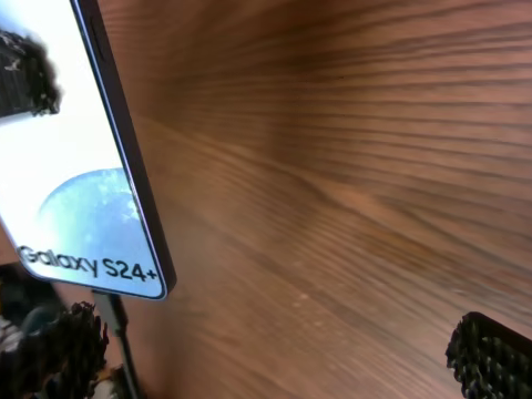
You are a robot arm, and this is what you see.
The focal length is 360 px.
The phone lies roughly 0.092 meters from the fingertips.
